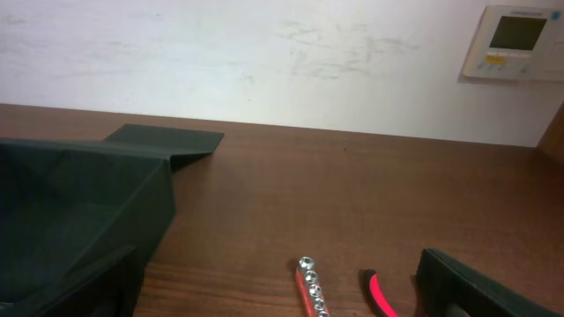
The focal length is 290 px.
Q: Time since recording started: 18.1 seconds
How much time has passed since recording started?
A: 18.1 seconds have passed since recording started.
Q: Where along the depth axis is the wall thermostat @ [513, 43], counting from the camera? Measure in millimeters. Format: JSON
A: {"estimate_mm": 514}
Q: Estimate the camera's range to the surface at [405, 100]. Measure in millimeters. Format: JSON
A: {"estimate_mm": 587}
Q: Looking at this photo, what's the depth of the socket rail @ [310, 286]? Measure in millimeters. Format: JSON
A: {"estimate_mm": 271}
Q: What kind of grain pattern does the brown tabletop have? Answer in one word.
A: Wood
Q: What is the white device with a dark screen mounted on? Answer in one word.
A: Wall
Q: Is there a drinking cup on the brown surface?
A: No, there isn't one.
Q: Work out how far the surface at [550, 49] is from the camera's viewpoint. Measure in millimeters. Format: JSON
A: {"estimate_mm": 516}
